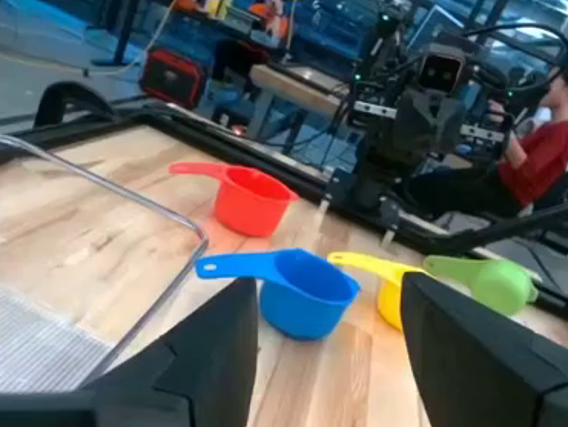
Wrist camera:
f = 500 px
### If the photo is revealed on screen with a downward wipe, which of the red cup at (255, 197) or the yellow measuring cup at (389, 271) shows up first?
the red cup

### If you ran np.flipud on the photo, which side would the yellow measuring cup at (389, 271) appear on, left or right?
right

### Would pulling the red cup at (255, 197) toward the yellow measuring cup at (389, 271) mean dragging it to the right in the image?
yes

